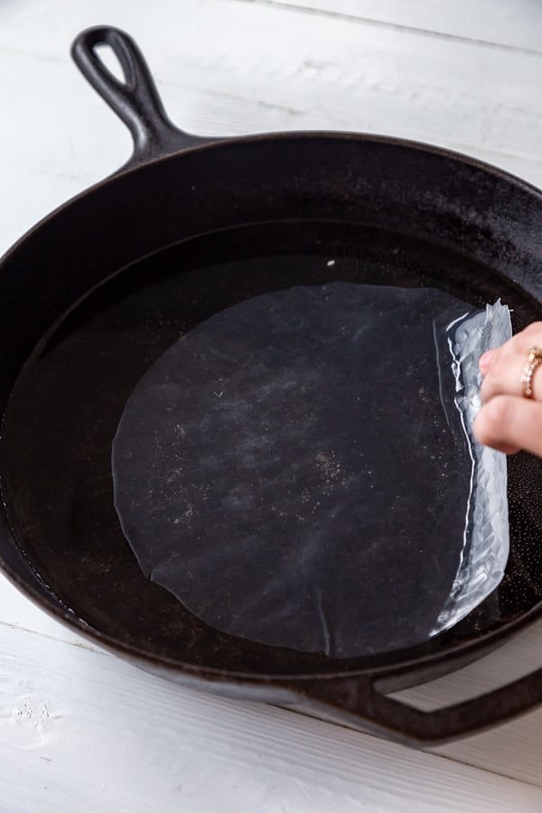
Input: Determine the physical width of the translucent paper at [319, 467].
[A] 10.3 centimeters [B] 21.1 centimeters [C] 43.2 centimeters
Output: B
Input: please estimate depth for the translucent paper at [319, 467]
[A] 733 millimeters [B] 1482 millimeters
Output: A
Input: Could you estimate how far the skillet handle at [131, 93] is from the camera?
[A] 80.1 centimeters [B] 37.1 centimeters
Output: A
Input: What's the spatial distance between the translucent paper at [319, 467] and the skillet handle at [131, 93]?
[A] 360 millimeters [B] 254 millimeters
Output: B
